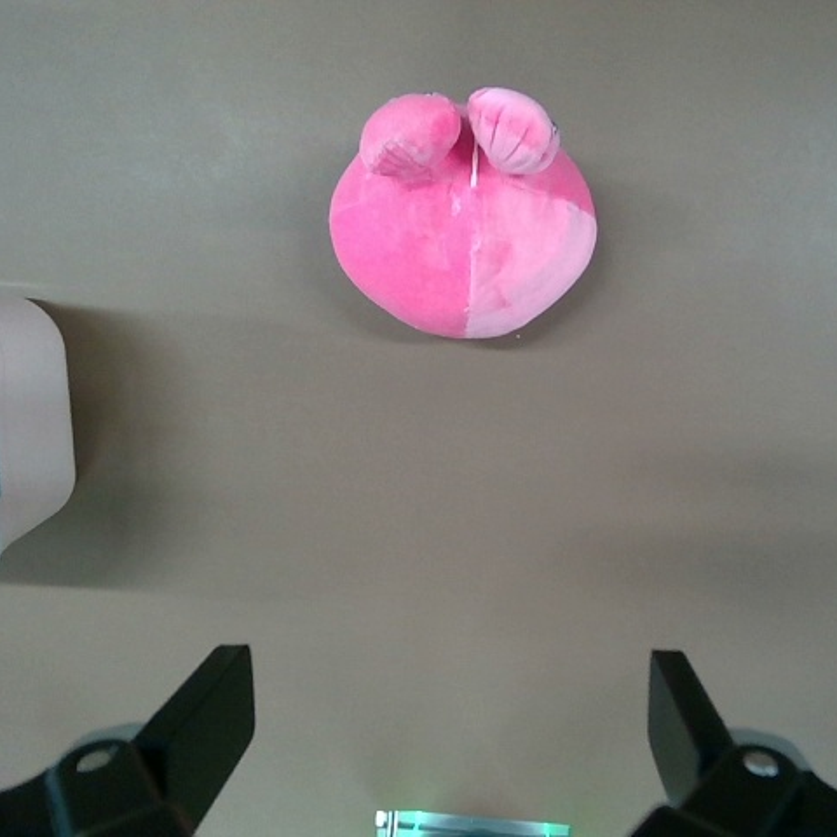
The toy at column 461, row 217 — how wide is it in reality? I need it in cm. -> 18.1
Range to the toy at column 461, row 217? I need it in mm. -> 412
